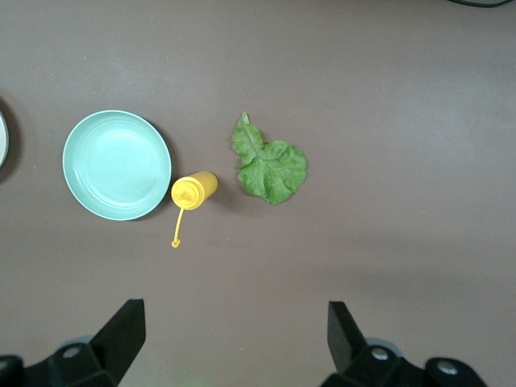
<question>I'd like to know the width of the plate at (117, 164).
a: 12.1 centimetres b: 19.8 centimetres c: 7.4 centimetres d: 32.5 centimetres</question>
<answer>b: 19.8 centimetres</answer>
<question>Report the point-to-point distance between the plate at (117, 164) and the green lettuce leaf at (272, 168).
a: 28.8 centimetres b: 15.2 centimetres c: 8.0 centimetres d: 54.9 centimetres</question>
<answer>a: 28.8 centimetres</answer>
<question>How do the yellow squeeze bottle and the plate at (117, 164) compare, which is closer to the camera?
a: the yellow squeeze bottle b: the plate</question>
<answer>a: the yellow squeeze bottle</answer>
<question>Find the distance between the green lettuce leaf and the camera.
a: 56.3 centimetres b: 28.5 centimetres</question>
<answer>a: 56.3 centimetres</answer>
